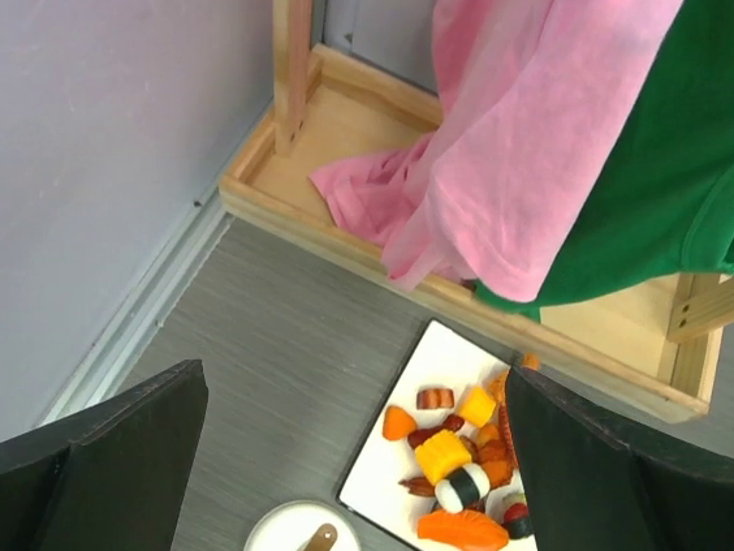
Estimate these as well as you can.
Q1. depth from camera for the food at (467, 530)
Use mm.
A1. 454 millimetres

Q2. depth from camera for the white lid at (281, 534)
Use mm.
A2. 456 millimetres

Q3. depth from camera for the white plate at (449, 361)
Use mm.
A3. 544 millimetres

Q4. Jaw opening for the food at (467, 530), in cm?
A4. 3.7 centimetres

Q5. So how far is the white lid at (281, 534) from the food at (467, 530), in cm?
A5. 16.7 centimetres

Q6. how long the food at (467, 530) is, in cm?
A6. 7.7 centimetres

